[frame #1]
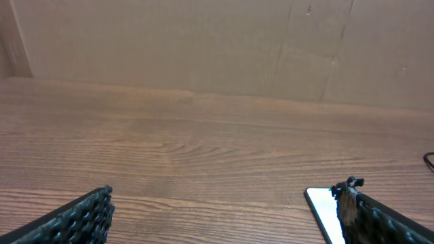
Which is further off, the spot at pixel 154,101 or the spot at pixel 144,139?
spot at pixel 154,101
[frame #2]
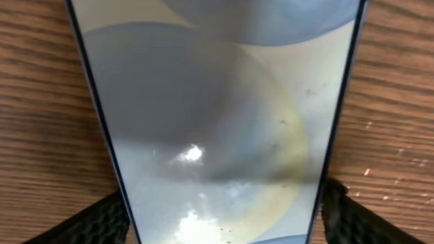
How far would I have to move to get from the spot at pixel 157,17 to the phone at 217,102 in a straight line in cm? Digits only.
2.9
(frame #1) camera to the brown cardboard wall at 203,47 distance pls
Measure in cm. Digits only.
56.7
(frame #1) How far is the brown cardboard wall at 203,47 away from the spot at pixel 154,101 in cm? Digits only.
18.8
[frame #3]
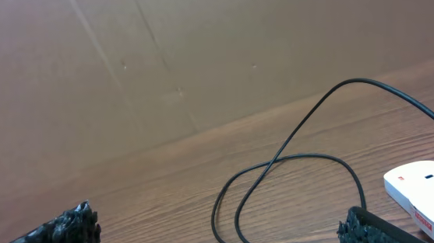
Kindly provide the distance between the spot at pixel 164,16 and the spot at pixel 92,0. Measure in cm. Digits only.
16.2
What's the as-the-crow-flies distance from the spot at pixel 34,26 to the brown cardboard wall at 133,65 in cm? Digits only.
24.3
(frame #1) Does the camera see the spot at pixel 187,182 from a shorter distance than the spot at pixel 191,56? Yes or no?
Yes
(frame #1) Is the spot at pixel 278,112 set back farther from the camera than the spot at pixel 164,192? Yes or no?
Yes
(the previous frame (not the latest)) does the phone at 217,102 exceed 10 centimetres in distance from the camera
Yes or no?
No
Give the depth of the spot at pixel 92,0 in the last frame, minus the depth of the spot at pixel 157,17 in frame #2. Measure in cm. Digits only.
50.7
